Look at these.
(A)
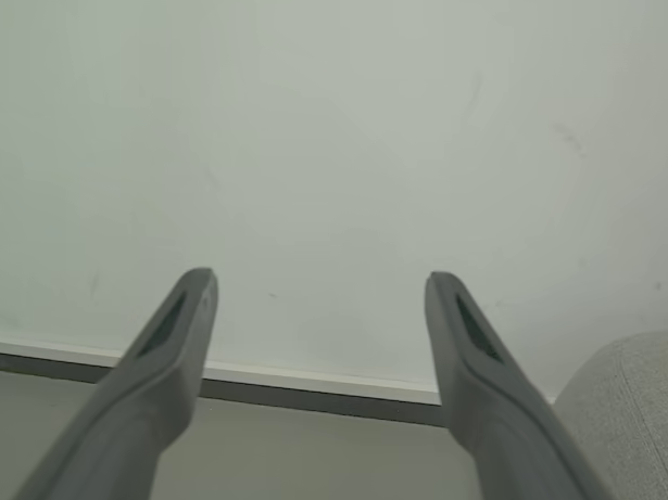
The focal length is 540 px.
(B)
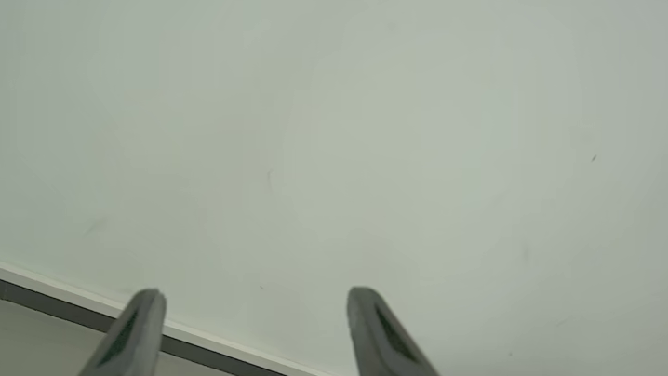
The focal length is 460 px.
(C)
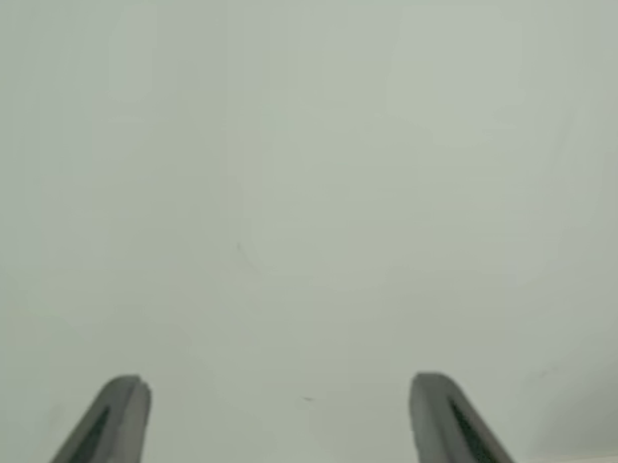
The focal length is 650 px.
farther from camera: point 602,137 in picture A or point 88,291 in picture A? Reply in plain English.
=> It's point 88,291 in picture A.
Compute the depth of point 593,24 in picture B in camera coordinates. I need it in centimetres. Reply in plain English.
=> About 64.3 centimetres.
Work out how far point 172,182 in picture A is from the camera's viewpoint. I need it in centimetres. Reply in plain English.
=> I'd say 68.7 centimetres.
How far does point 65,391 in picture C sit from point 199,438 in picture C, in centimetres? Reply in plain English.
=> About 15.3 centimetres apart.
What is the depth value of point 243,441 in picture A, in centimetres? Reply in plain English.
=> Estimated at 76.1 centimetres.
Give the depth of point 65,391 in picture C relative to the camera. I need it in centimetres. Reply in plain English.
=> 63.6 centimetres from the camera.
